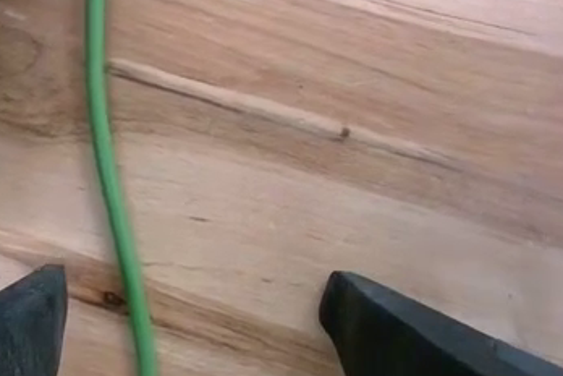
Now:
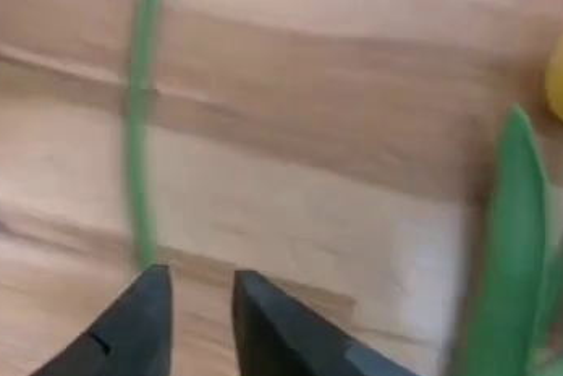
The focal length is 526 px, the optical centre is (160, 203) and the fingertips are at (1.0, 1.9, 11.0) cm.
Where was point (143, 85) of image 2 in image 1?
[326, 123]
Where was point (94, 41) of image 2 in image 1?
[262, 60]
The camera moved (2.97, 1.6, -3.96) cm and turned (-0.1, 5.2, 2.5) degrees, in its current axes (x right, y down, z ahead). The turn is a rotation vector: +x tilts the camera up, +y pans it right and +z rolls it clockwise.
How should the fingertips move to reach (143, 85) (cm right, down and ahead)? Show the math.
Match in image 1: (326, 123)
Lens distortion: small
With the camera's turn undone = (326, 123) rotated by (0.1, -5.2, -2.5) degrees = (271, 118)
Shift in x = 271 - 143 = 128 px
Pixels from centre = 271 - 160 = 111 px
Depth = (focal length · move right - pixels from centre · move ahead) / shift = (526 · 2.97 - 111 · (-3.96)) / 128 = (1562.22 - (-439.56)) / 128 = 2001.78 / 128 = 15.6 cm
Right of the camera = (x - centre x) · depth / focal length = (143 - 160) · 15.6 / 526 = -0.5 cm
Down from the camera = (y - centre y) · depth / focal length = (85 - 203) · 15.6 / 526 = -3.5 cm
From the fingertips = (right, down, depth) - fingertips = (-0.5, -3.5, 15.6) - (1.0, 1.9, 11.0) = (-1.5, -5.4, 4.6) cm
If I closed now, would that point be between the fingertips? no
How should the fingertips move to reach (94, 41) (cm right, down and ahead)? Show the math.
Match in image 1: (262, 60)
Lens distortion: small
With the camera's turn undone = (262, 60) rotated by (0.1, -5.2, -2.5) degrees = (207, 58)
Shift in x = 207 - 94 = 113 px
Pixels from centre = 207 - 160 = 47 px
Depth = (focal length · move right - pixels from centre · move ahead) / shift = (526 · 2.97 - 47 · (-3.96)) / 113 = (1562.22 - (-186.12)) / 113 = 1748.34 / 113 = 15.5 cm
Right of the camera = (x - centre x) · depth / focal length = (94 - 160) · 15.5 / 526 = -1.9 cm
Down from the camera = (y - centre y) · depth / focal length = (41 - 203) · 15.5 / 526 = -4.8 cm
From the fingertips = (right, down, depth) - fingertips = (-1.9, -4.8, 15.5) - (1.0, 1.9, 11.0) = (-2.9, -6.7, 4.5) cm
If I closed now, would that point be between the fingertips? no
